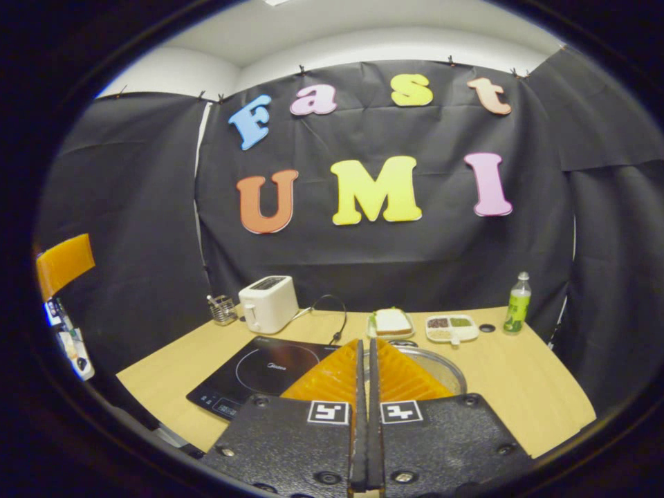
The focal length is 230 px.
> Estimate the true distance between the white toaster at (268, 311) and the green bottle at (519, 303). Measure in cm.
approx. 75.2 cm
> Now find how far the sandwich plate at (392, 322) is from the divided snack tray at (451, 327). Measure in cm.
approx. 18.9 cm
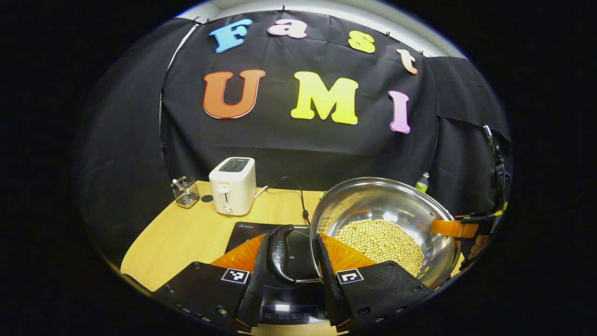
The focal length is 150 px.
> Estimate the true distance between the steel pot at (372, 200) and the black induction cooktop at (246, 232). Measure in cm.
approx. 31.6 cm
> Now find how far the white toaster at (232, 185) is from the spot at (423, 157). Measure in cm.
approx. 109.8 cm
